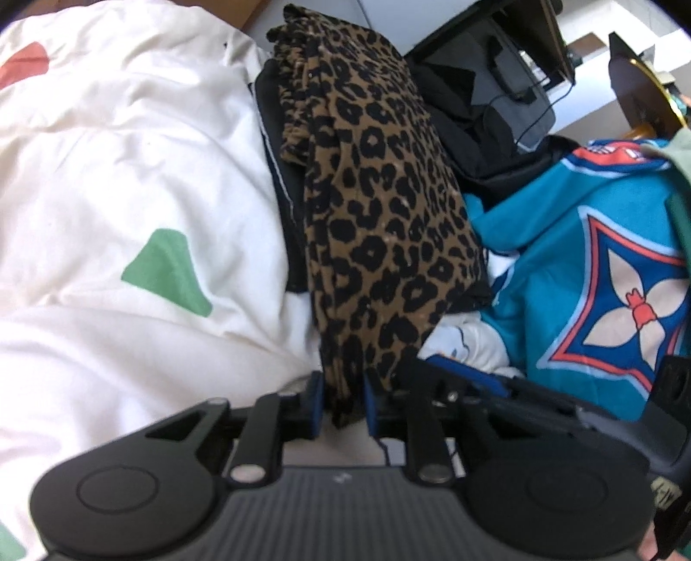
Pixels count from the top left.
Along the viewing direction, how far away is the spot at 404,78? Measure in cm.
roughly 28cm
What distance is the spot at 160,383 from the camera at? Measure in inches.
roughly 5in
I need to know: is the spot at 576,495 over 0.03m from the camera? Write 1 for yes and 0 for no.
1
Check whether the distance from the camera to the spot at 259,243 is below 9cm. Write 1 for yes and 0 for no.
0
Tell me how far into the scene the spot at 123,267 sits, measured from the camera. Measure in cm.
roughly 14cm
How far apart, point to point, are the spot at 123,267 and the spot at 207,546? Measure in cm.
roughly 15cm
